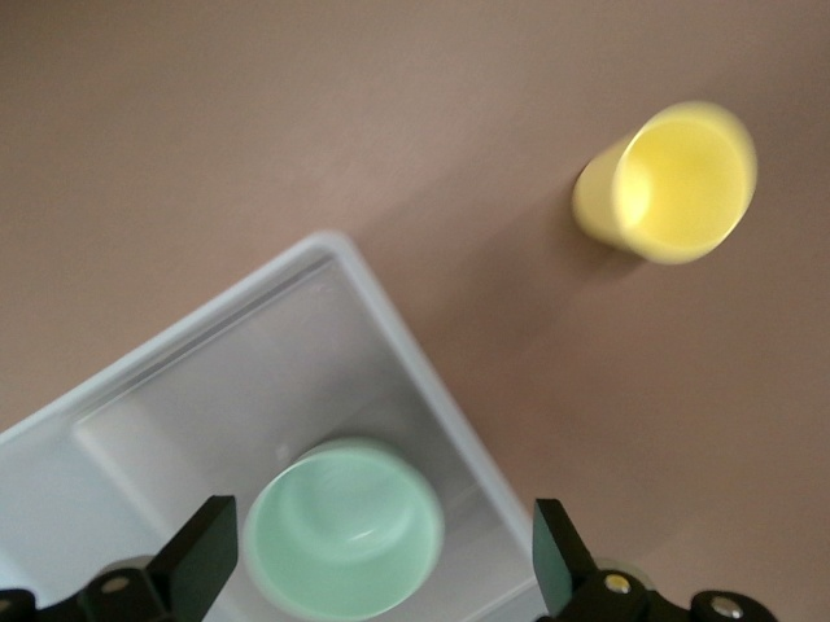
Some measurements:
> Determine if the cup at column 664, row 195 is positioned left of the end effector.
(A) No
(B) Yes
A
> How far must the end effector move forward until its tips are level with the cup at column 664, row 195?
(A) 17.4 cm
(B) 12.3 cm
A
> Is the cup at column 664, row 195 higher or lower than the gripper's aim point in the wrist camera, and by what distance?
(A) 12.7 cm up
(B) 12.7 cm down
A
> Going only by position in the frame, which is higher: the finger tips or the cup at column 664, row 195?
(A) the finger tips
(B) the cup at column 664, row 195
B
